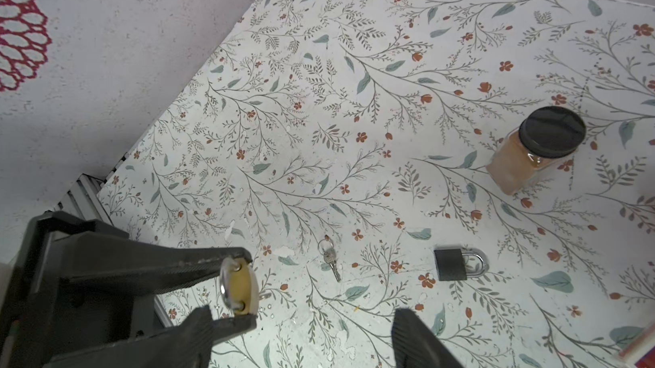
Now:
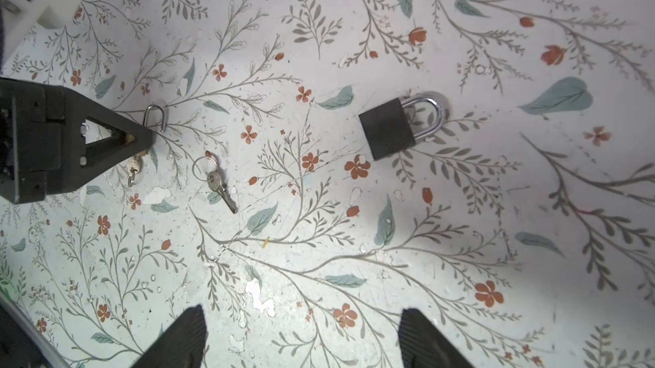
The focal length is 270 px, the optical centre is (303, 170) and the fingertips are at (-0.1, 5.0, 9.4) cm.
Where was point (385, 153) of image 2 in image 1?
[447, 279]
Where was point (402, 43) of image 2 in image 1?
[466, 215]
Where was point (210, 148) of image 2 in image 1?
[329, 234]
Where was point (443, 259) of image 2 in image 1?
[473, 356]
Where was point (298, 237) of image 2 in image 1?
[379, 312]
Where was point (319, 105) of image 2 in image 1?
[408, 233]
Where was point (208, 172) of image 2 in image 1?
[324, 249]
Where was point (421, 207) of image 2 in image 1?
[464, 318]
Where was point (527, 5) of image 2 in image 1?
[543, 221]
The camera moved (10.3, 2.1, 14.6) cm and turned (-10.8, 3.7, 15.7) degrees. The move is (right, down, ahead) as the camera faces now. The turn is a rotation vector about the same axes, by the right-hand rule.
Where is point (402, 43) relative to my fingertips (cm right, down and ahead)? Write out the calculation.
In image 1: (466, 215)
Lens distortion: small, but non-square pixels can throw off triangulation
Depth ≈ 18.9 cm
Right of the camera ≈ 6.9 cm
Down from the camera ≈ -8.4 cm
Offset = (right, down, depth) - fingertips = (6.9, -8.4, 18.9) - (-0.1, 5.0, 9.4) = (7.0, -13.4, 9.5) cm
Between the fingers? no
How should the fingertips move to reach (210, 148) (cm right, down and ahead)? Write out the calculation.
In image 1: (329, 234)
Lens distortion: small
Without the rotation = (329, 234) rotated by (10.8, -3.7, -15.7) degrees = (320, 176)
Shift in x = 320 - 210 = 110 px
Pixels from centre = 320 - 303 = 17 px
Depth = (focal length × move right - pixels from centre × move ahead) / shift = (270 × 10.3 - 17 × 14.6) / 110 = (2781 - 248.2) / 110 = 2532.8 / 110 = 23.0 cm
Right of the camera = (x - centre x) × depth / focal length = (210 - 303) × 23.0 / 270 = -7.9 cm
Down from the camera = (y - centre y) × depth / focal length = (148 - 170) × 23.0 / 270 = -1.9 cm
Offset = (right, down, depth) - fingertips = (-7.9, -1.9, 23.0) - (-0.1, 5.0, 9.4) = (-7.8, -6.9, 13.6) cm
Between the fingers? no
